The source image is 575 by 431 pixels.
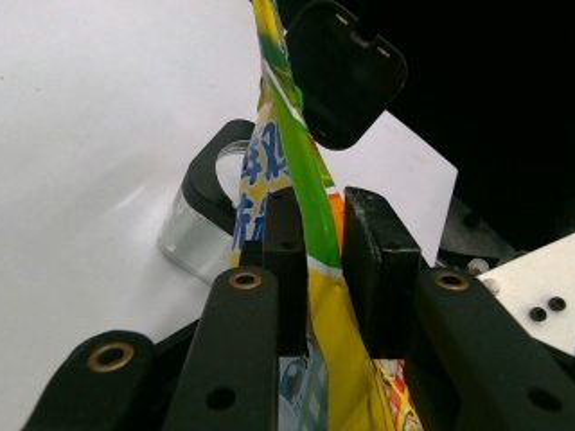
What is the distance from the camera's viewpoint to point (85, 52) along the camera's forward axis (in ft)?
1.050

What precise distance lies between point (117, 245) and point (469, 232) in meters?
1.583

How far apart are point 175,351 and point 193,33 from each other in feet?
1.314

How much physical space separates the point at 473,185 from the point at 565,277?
4.138 ft

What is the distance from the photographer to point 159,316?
242 millimetres

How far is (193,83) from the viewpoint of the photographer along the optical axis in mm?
362

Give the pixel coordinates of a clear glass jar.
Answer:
[200,223]

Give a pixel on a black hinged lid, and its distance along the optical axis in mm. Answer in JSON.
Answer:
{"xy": [344, 72], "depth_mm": 228}

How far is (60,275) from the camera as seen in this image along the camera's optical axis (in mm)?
227

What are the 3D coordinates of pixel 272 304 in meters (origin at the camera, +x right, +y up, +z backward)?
(-0.003, -0.015, -0.067)

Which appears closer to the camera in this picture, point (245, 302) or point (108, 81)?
point (245, 302)

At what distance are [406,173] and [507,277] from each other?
33.5 cm

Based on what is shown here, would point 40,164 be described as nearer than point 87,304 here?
No

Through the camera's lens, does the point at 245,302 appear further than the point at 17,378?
No

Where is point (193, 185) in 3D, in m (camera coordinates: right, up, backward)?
(-0.050, 0.016, -0.207)

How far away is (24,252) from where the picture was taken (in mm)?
225

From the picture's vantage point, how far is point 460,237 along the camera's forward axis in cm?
155.3

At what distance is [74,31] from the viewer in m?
0.326

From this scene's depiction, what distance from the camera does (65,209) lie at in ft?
0.815
